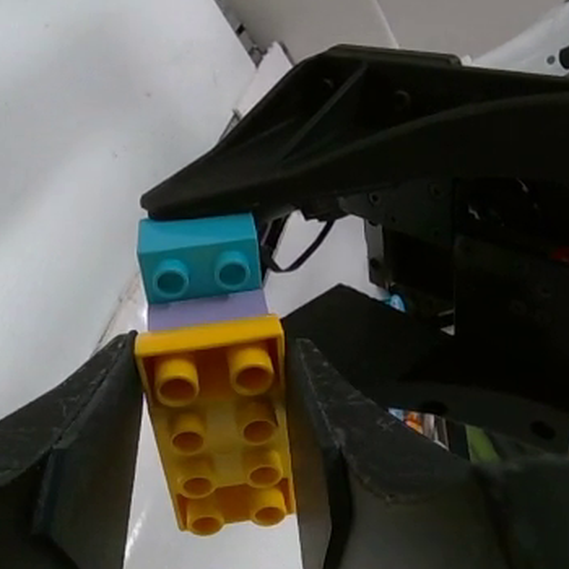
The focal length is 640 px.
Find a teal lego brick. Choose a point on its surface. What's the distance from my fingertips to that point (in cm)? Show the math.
Where the fingertips would meet: at (212, 350), depth ≈ 14.9 cm
Teal lego brick: at (191, 259), depth ≈ 15.7 cm
Forward = object depth - fingertip depth = 15.7 - 14.9 = 0.8 cm
Right of the fingertips ≈ -0.6 cm
Down from the fingertips ≈ -2.2 cm
Distance = √(forward² + right² + down²) = √(0.8² + (-0.6)² + (-2.2)²) = 2.4 cm
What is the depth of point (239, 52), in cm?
74.0
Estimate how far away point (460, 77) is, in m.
0.169
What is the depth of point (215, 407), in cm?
14.5
